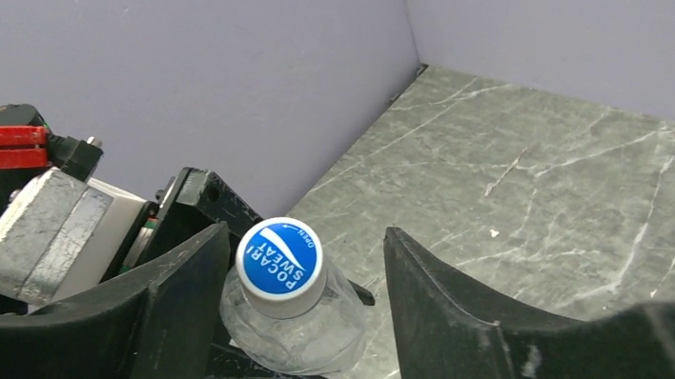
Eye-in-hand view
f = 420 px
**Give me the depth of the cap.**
Roughly 13.4 centimetres.

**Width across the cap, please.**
Approximately 2.7 centimetres.

